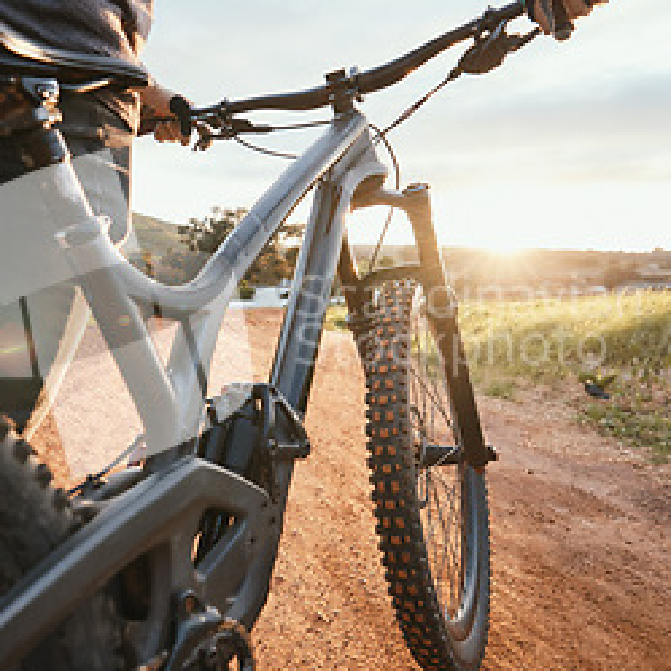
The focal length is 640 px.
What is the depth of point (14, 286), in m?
0.712
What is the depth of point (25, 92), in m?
0.593
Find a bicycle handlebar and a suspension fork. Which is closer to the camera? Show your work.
Bicycle handlebar: at (370, 76), depth ≈ 108.3 cm
Suspension fork: at (435, 305), depth ≈ 122.2 cm
Comparison: 108.3 < 122.2
Closer: bicycle handlebar
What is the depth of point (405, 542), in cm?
91.8
